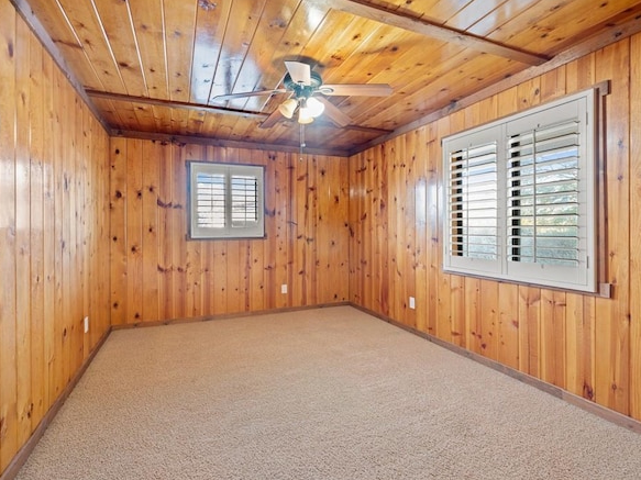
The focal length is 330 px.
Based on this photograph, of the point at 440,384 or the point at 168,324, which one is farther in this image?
the point at 168,324

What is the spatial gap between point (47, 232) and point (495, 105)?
3.41 m

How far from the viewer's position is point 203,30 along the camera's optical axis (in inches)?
76.1

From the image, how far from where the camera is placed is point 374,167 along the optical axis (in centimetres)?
445

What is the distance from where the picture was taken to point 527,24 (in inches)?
77.3

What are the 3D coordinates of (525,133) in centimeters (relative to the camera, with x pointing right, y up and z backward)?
(155, 81, -257)

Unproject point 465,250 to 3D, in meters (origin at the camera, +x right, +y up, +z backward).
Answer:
(1.34, -0.10, -3.12)

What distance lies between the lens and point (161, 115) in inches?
133

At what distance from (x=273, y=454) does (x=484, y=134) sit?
2.88 metres

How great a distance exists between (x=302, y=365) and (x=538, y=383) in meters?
1.80

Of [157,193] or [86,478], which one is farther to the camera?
[157,193]

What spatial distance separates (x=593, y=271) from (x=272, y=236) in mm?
3428

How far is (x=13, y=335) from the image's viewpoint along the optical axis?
1.55 m

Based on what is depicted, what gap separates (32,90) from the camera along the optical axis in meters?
1.74

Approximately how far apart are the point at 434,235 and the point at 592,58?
1.82m

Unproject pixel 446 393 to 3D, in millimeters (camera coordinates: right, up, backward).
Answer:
(905, -1106, -2433)

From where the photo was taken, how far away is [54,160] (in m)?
2.07

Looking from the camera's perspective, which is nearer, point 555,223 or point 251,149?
point 555,223

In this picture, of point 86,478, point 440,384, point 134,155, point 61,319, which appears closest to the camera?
point 86,478

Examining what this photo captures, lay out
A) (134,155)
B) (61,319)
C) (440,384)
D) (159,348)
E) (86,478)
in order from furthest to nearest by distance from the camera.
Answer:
(134,155), (159,348), (440,384), (61,319), (86,478)

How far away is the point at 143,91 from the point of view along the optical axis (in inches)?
109

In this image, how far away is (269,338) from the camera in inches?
141

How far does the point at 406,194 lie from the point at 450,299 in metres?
1.27
